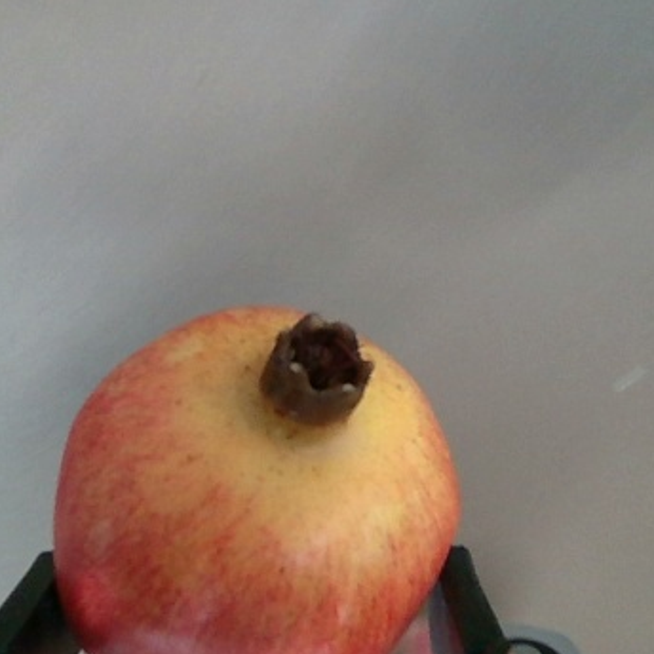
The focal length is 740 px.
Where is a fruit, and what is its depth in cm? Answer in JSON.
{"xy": [261, 504], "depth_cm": 11.5}
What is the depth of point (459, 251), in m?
0.295
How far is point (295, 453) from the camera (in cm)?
12.0
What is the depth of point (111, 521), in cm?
11.7
